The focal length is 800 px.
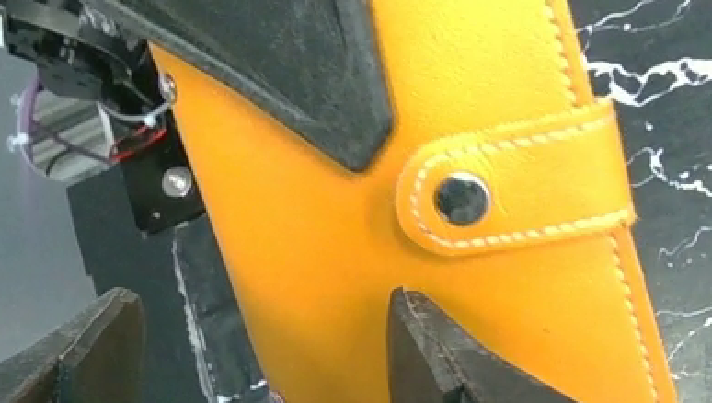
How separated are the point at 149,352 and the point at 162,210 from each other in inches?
3.45

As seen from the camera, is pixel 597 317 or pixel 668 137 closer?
pixel 597 317

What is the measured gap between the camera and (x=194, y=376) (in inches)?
17.95

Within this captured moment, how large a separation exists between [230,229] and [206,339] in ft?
1.023

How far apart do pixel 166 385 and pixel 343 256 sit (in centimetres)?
33.4

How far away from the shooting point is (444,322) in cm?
12.2

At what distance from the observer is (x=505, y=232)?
0.464 ft

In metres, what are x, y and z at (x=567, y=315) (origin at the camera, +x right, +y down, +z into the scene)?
(0.038, 0.020, 0.145)

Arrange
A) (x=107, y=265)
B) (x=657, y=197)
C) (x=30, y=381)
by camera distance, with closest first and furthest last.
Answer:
(x=30, y=381) < (x=657, y=197) < (x=107, y=265)

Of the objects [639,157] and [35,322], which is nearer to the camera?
[639,157]

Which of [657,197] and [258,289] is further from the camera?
[657,197]

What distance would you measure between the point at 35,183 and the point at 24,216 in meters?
0.023

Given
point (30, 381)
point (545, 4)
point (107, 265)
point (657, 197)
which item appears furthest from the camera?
point (107, 265)

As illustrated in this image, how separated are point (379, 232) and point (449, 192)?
0.060ft

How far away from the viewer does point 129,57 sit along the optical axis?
1.335 feet

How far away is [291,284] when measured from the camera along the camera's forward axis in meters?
0.162

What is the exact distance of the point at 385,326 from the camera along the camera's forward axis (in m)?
0.157

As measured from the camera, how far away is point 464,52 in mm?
139

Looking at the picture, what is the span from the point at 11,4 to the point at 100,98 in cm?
7.0

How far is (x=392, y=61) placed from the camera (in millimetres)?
143

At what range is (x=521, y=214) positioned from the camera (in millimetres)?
140

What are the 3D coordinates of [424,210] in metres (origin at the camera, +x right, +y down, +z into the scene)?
(0.012, 0.002, 0.143)

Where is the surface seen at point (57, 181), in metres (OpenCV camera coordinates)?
(-0.199, -0.013, 0.518)
